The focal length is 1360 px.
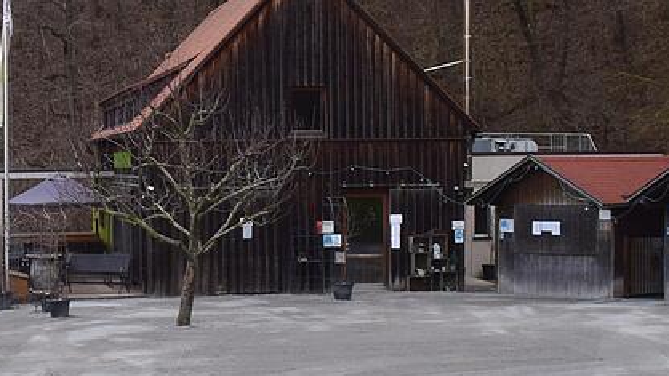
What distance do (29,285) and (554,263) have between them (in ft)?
43.6

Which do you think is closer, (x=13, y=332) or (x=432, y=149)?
(x=13, y=332)

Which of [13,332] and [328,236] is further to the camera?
[328,236]

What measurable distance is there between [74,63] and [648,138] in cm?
2759

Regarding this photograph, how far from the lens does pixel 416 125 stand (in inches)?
1488

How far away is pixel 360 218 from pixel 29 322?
52.0 ft

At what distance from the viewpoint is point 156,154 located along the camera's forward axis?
3515 centimetres

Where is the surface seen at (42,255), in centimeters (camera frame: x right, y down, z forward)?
(-760, 176, 3581)

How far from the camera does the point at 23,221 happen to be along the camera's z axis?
135ft

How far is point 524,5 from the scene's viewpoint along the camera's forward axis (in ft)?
187

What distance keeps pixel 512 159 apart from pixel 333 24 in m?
8.00

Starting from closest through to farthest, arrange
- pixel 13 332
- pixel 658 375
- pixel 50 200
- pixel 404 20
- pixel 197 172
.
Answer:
1. pixel 658 375
2. pixel 13 332
3. pixel 197 172
4. pixel 50 200
5. pixel 404 20

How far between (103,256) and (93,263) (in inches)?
12.1

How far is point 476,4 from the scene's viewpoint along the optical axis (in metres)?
58.5

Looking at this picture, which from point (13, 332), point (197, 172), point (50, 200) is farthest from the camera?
point (50, 200)

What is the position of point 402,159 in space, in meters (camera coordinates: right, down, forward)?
(1.89, -0.80, 37.63)

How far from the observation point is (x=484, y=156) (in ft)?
137

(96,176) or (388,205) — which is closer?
(96,176)

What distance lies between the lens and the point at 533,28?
56975 mm

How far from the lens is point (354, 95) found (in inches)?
1478

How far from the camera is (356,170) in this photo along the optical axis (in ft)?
122

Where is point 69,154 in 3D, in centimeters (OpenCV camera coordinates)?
(-1035, -131, 5380)

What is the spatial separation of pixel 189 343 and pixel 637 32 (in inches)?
1427
